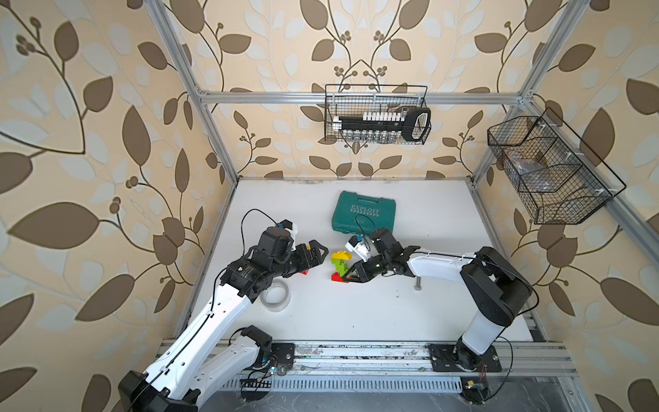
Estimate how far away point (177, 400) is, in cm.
40.0
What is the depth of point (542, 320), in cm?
86.7
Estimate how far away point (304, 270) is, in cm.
64.7
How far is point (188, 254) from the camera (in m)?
0.92
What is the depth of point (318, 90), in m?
0.92
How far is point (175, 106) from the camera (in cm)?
84.3
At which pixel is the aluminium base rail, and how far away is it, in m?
(314, 359), 0.766 m
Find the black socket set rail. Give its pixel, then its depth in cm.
(413, 123), 84.6 cm
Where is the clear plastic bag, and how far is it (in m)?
(535, 175), 0.712 m
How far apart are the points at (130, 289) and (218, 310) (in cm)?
39.2
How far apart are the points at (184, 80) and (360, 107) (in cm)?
62.3
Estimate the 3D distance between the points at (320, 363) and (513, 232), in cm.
87.2
